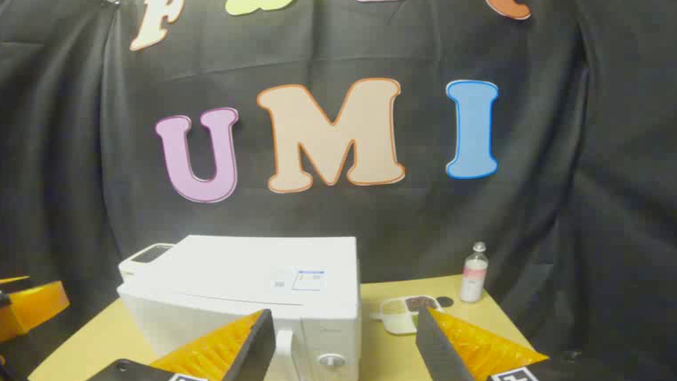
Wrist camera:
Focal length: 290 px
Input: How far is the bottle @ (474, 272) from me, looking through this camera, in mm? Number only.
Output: 628
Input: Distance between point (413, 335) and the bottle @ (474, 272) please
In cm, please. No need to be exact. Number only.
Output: 23
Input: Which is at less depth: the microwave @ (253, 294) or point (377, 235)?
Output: microwave @ (253, 294)
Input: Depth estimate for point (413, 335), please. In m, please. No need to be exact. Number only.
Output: 0.56
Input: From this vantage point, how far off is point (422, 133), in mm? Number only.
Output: 703
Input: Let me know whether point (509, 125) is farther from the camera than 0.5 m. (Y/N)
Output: Y
